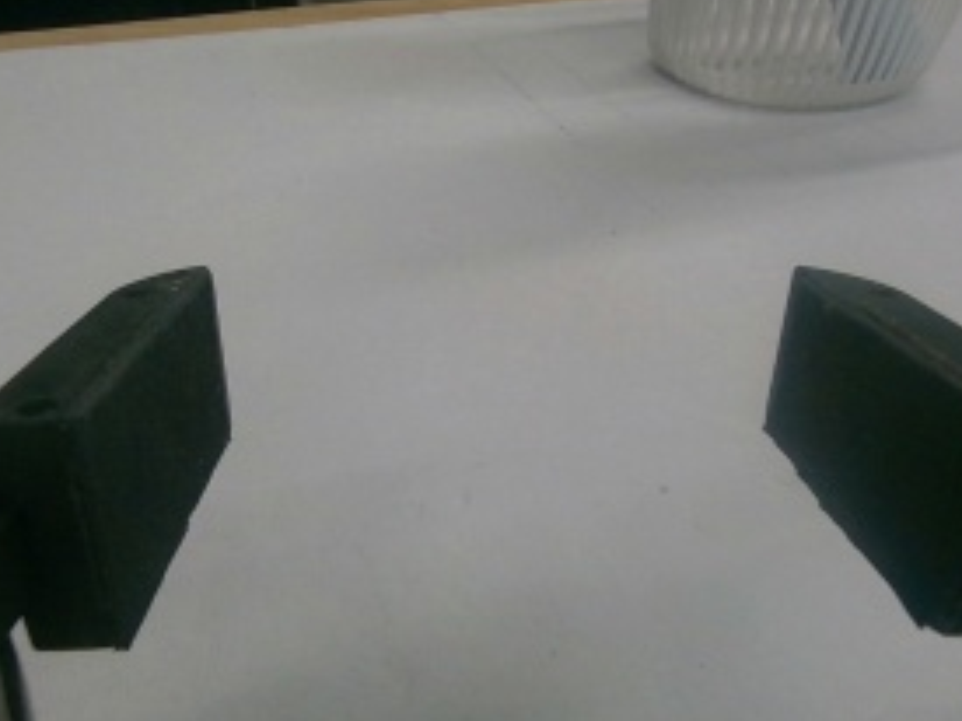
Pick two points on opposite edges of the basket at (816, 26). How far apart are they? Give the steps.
Real size ≈ 11.9 cm
Opposite edges: (648, 26), (949, 26)
Size in pixels = 949 − 648 = 301 px
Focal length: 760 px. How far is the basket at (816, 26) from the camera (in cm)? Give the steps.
Depth = focal length × real size ÷ size in pixels = 760 × 11.9 ÷ 301 = 30.0 cm
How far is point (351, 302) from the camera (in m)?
0.208
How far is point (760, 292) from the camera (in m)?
0.218
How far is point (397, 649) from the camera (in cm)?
13.3
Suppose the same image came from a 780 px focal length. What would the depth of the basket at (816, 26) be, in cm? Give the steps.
Depth = focal length × real size ÷ size in pixels = 780 × 11.9 ÷ 301 = 30.8 cm
